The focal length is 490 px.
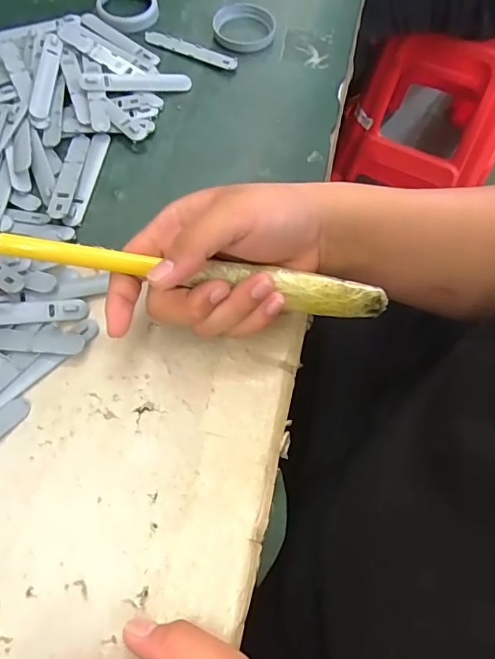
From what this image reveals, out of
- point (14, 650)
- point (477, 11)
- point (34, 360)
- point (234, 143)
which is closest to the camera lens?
point (14, 650)

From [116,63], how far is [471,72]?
2.608ft

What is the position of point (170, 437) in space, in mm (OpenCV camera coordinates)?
(-48, 68, 308)

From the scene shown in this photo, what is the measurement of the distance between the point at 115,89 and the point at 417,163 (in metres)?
0.862

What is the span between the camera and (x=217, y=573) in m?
0.277

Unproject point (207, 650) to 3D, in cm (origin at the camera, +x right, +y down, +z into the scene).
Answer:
(-2.0, 16.0, 24.2)

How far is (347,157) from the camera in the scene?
47.41 inches

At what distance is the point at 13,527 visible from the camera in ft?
0.930

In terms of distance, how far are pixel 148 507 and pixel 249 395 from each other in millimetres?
92

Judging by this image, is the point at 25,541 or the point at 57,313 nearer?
the point at 25,541

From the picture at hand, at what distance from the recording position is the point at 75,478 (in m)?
0.295

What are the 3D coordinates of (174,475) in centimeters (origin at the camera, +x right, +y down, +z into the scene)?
(-4.4, 9.0, 29.8)

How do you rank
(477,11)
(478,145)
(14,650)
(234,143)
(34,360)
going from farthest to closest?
(478,145) > (477,11) > (234,143) > (34,360) > (14,650)

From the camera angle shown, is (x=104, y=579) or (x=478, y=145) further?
(x=478, y=145)

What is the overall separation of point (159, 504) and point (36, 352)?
126 millimetres

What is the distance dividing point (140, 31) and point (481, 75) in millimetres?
764

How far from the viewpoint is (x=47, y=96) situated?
16.09 inches

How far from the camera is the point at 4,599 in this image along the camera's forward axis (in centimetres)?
26.8

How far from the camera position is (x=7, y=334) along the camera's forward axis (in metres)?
0.324

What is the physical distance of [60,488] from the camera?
293 mm

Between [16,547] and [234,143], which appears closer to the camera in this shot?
[16,547]

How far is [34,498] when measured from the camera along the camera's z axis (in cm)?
29.0

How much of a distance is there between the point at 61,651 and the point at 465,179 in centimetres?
116.7
